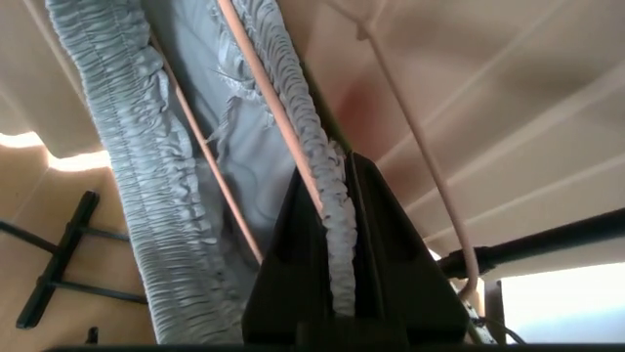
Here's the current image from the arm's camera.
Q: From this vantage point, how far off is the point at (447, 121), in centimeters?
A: Maybe 63.1 cm.
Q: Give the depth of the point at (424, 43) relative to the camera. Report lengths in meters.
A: It's 0.466 m away.
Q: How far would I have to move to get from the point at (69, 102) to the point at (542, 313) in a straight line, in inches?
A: Close to 55.1 in.
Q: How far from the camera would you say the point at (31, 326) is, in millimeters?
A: About 777 mm from the camera.
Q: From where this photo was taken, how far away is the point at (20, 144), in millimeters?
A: Looks like 896 mm.
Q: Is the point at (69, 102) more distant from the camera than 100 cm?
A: no
